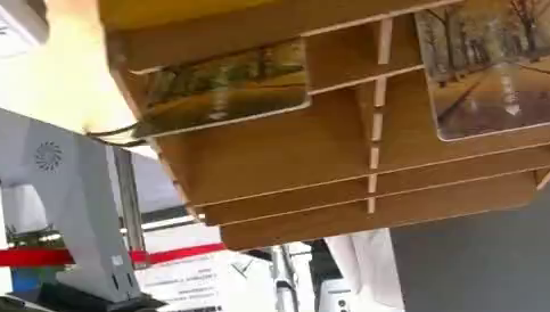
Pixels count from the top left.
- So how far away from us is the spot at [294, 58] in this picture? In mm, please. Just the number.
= 183
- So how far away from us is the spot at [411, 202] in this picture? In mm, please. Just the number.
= 334
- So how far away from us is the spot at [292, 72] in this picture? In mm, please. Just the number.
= 174
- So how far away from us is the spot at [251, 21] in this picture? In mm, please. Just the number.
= 199
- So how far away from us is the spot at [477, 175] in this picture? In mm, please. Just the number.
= 312
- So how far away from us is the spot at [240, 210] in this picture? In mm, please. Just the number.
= 315
